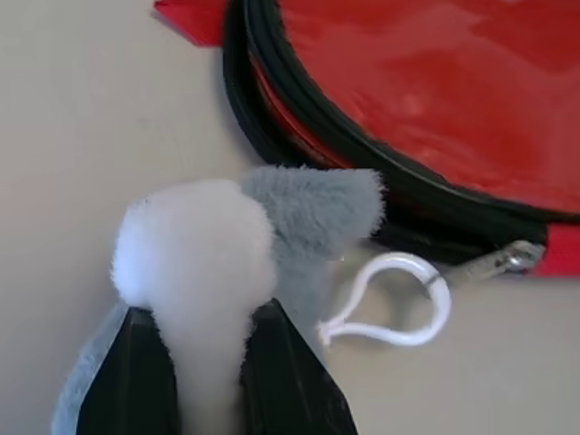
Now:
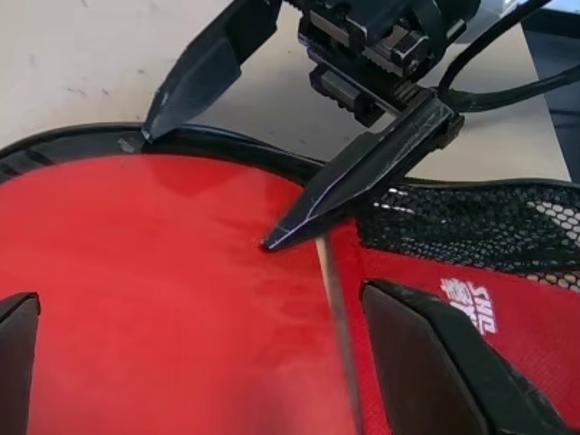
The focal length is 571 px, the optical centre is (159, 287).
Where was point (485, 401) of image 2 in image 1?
on the gripper
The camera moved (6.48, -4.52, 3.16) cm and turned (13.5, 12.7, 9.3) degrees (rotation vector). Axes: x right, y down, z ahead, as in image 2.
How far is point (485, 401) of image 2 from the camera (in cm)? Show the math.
Same point in image 1: it moves with the camera, so can't triangulate
Depth by eye ≈ 7.7 cm
